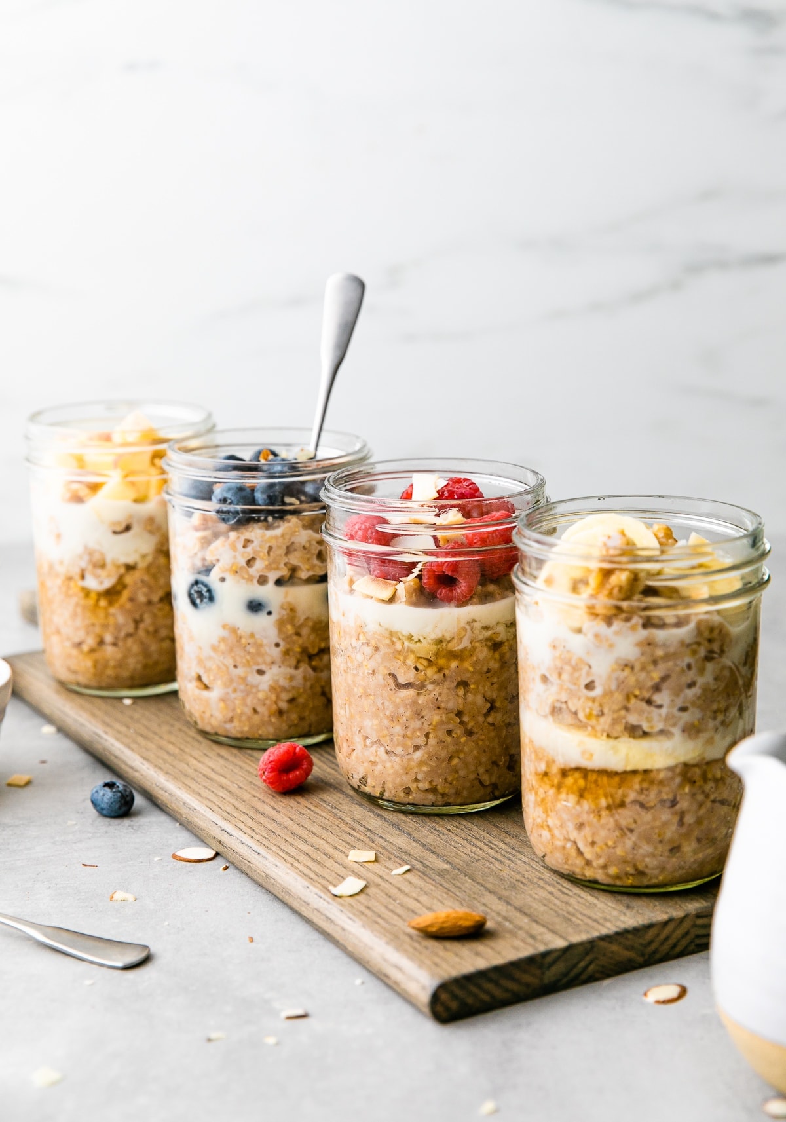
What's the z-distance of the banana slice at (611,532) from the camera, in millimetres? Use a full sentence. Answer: From where the picture was taken, the banana slice at (611,532) is about 719 mm away.
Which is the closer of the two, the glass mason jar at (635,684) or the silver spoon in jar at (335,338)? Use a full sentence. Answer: In the depth comparison of the glass mason jar at (635,684) and the silver spoon in jar at (335,338), the closer one is the glass mason jar.
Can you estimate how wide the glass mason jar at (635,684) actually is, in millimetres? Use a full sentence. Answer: The true width of the glass mason jar at (635,684) is 85 mm.
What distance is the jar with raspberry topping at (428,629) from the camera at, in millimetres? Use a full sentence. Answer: The jar with raspberry topping at (428,629) has a depth from the camera of 778 mm.
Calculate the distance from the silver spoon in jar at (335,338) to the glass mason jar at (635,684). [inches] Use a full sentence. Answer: Measured in 3D, the distance from the silver spoon in jar at (335,338) to the glass mason jar at (635,684) is 9.6 in.
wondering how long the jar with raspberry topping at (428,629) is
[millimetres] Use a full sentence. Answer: The estimate for the length of the jar with raspberry topping at (428,629) is 141 mm.
